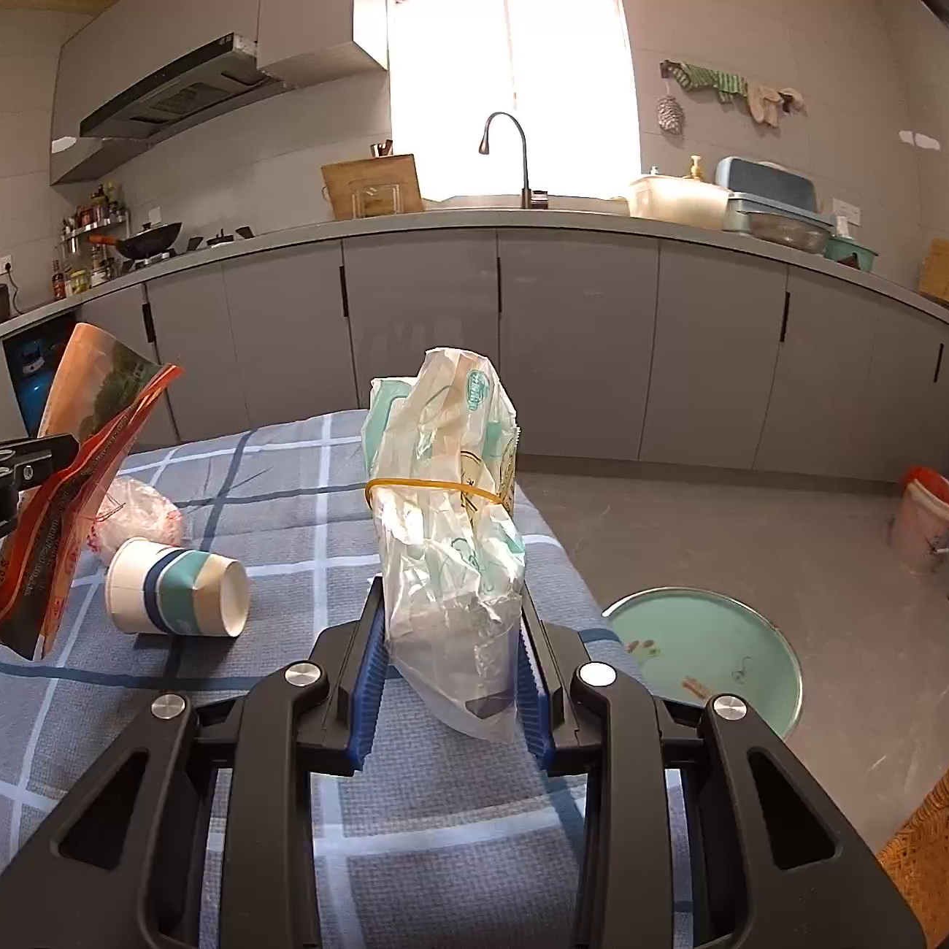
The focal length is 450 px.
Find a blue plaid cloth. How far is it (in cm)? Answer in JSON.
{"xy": [298, 468], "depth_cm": 45.1}
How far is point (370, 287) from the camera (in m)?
1.16
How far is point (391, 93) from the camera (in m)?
1.26
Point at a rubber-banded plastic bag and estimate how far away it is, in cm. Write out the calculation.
Location: (444, 512)
Edge pixels: (379, 550), (522, 541)
Span in the image = √((522 - 379)² + (550 - 541)²) = 143 px
Real span ≈ 3.9 cm
Distance from the camera = focal length · real span / span in the image = 450 · 3.9 / 143 = 12.3 cm
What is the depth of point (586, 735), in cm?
6.5
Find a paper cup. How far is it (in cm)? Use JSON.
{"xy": [177, 588], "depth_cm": 23.6}
